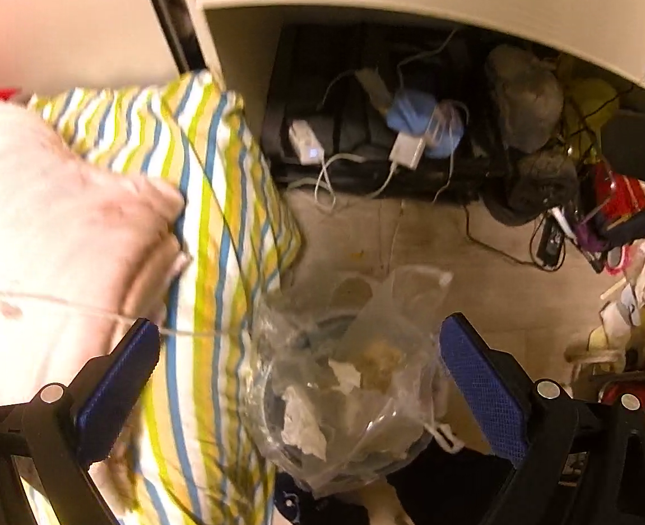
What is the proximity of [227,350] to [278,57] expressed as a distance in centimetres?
73.5

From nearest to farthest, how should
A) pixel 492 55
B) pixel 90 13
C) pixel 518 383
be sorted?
pixel 518 383 → pixel 90 13 → pixel 492 55

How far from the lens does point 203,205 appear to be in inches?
14.31

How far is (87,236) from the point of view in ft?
0.733

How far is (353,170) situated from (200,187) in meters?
0.409

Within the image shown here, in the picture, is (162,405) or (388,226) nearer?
(162,405)

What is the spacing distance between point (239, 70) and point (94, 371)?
0.509 m

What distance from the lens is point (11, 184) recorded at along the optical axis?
0.728 ft

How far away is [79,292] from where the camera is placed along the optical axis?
20.2 cm

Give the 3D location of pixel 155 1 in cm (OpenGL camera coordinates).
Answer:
(-20.8, 32.3, -30.3)

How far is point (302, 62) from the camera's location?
2.510 ft

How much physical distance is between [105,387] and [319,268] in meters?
0.724

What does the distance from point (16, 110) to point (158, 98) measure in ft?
0.676

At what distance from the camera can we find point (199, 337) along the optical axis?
0.337 m

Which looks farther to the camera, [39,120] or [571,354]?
[571,354]

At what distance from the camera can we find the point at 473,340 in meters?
0.095

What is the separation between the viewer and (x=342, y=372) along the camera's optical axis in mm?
415

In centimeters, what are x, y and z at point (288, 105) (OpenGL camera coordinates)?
(-7.5, 35.7, -72.6)

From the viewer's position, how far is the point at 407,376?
14.95 inches

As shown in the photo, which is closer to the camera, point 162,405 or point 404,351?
point 162,405

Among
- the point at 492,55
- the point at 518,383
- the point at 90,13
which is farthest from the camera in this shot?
the point at 492,55

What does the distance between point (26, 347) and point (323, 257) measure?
66.3 centimetres

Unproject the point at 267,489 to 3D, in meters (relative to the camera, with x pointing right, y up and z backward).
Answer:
(-0.097, -0.452, -0.567)
